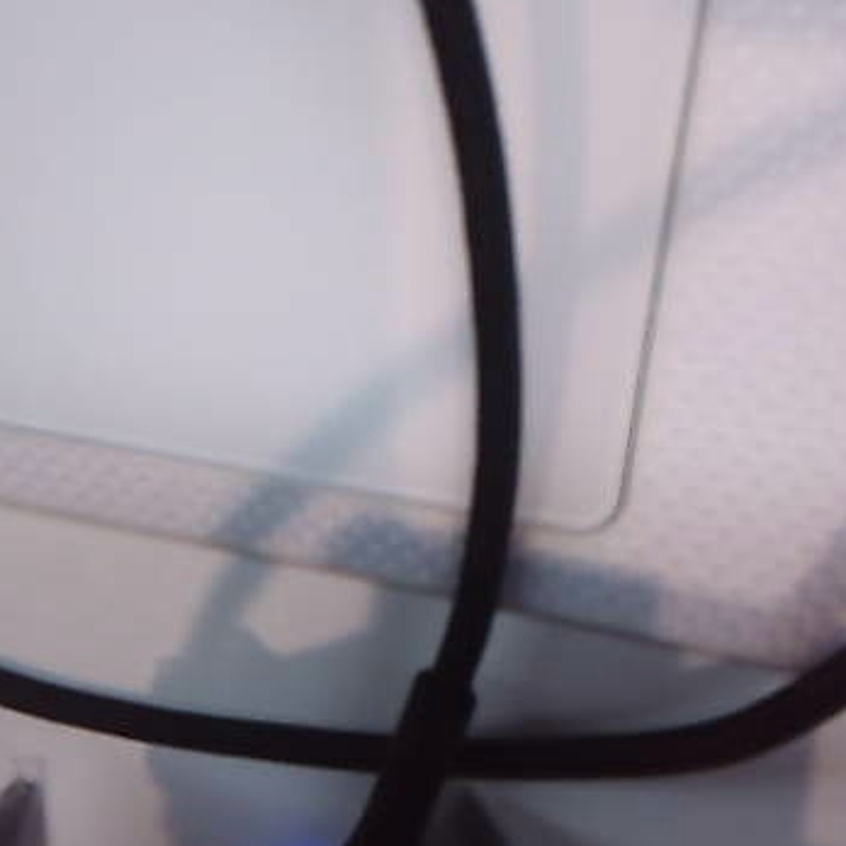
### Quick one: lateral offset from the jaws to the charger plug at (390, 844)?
right: 0.013 m

